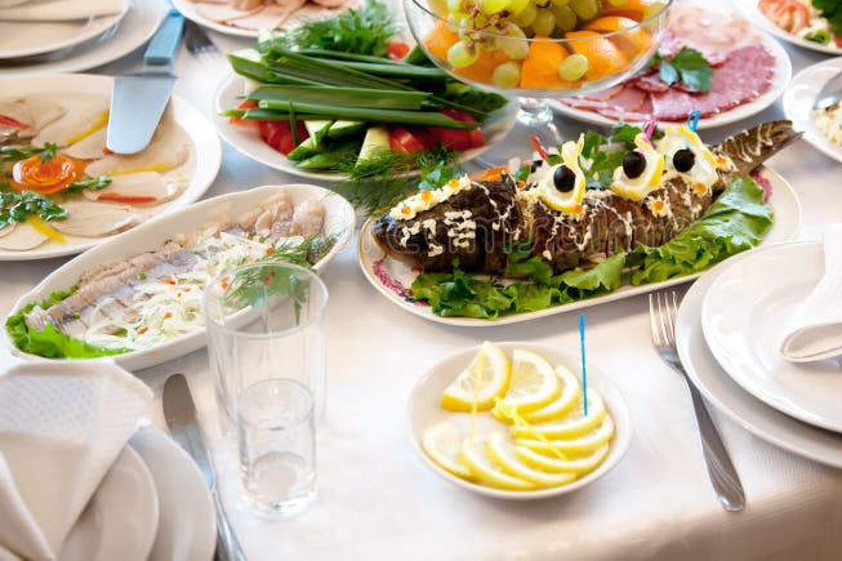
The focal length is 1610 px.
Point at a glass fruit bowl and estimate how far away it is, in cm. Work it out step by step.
Position in the image: (566, 23)
Endpoints: (419, 44), (667, 21)
Size in the image = √((667 - 419)² + (44 - 21)²) = 249 px
Real size ≈ 20.1 cm
Distance = focal length × real size / size in the image = 1610 × 20.1 / 249 = 130.0 cm
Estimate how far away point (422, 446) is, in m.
1.039
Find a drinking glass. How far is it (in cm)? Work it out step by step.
Position in the image: (271, 377)
Endpoints: (261, 263), (281, 513)
Size in the image = √((281 - 261)² + (513 - 263)²) = 251 px
Real size ≈ 16.0 cm
Distance = focal length × real size / size in the image = 1610 × 16.0 / 251 = 102.6 cm
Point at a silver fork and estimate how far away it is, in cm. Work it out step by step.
Position in the image: (703, 418)
Endpoints: (651, 294), (736, 508)
Size in the image = √((736 - 651)² + (508 - 294)²) = 230 px
Real size ≈ 15.5 cm
Distance = focal length × real size / size in the image = 1610 × 15.5 / 230 = 108.5 cm
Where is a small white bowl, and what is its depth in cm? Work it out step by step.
Position in the image: (454, 368)
Endpoints: (410, 404), (629, 430)
Size in the image = √((629 - 410)² + (430 - 404)²) = 221 px
Real size ≈ 14.7 cm
Distance = focal length × real size / size in the image = 1610 × 14.7 / 221 = 107.1 cm
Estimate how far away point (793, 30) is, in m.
1.629
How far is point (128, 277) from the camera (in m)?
1.172
